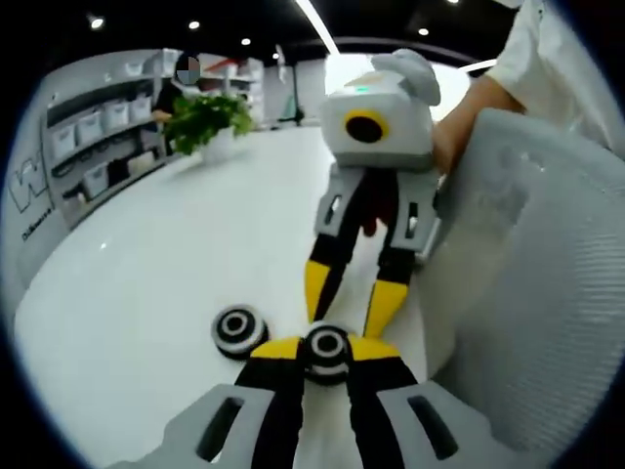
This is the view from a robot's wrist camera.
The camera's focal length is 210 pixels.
Find the depth of the spot at <327, 112>. (Unit: mm) Just the number. 111
Depth to the spot at <206, 387>, please. (Unit: mm) Just the number. 107
Tell me how far into the scene the spot at <344, 413> sits, measured from the camera. (Unit: mm) Just the number. 97
The spot at <252, 287> — depth in mm? Just the number. 191
Which has more distance from the camera: the spot at <490, 238> or the spot at <354, 74>? spot at <354, 74>
